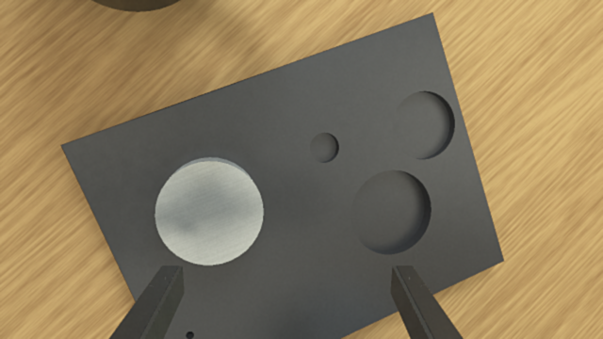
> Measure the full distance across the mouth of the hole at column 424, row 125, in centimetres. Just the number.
4
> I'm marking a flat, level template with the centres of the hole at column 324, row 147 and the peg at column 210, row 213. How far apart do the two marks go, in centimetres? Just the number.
6
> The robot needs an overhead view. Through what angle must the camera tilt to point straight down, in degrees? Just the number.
13
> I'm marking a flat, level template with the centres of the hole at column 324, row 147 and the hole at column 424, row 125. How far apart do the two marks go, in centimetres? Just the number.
5
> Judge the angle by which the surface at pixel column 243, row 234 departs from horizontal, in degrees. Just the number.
0
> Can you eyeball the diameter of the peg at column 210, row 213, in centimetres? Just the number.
5
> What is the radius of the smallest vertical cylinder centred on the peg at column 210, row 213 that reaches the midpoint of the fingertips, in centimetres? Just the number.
3
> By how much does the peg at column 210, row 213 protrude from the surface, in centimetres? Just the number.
2
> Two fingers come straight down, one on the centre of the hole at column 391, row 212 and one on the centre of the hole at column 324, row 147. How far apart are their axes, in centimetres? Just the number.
5
